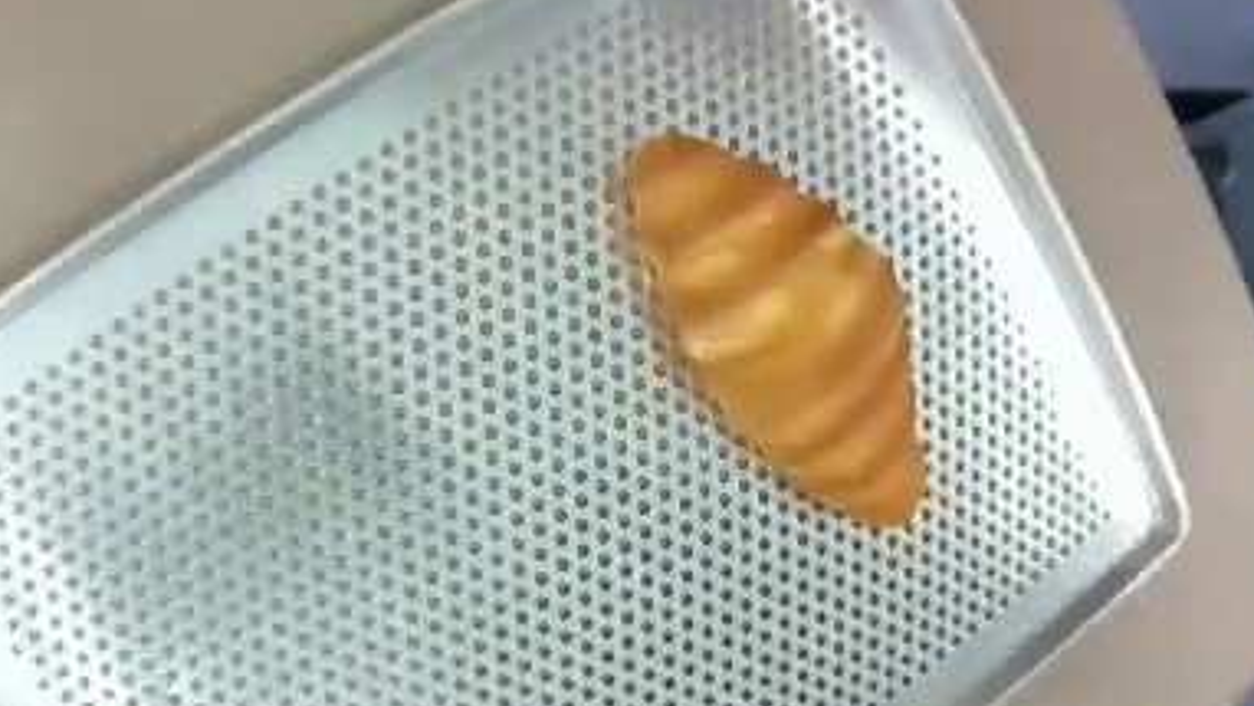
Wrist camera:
[INFO] required jaw opening for the croissant-shaped bread at column 782, row 307: 69mm
[INFO] real length of the croissant-shaped bread at column 782, row 307: 139mm
